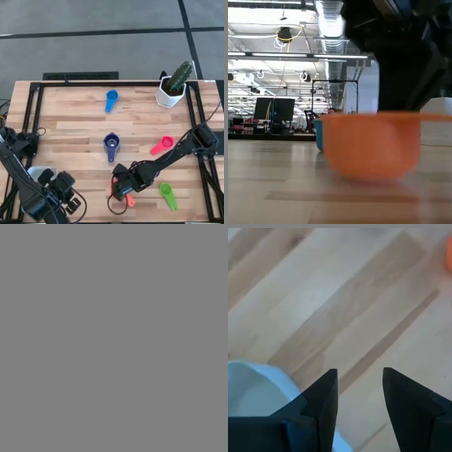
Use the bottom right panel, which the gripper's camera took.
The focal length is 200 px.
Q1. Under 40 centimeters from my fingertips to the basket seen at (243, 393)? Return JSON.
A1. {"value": true}

